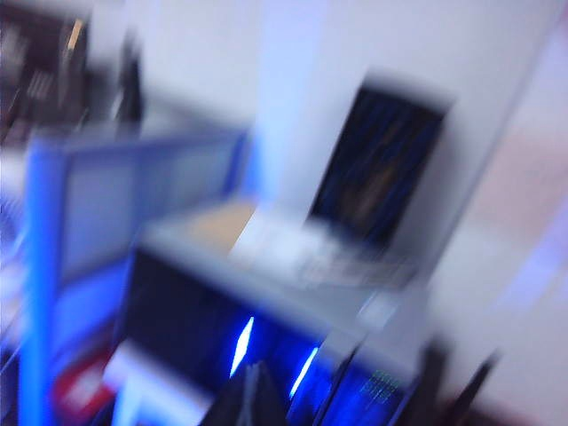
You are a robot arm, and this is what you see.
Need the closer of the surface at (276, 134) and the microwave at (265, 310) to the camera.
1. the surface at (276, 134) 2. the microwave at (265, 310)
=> 2. the microwave at (265, 310)
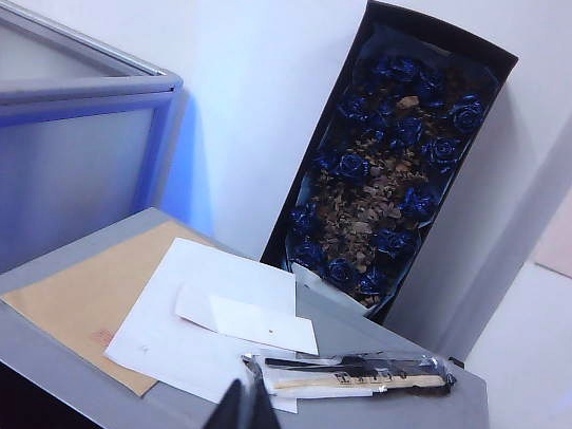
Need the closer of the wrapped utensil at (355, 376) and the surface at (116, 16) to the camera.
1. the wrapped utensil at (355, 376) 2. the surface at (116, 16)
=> 1. the wrapped utensil at (355, 376)
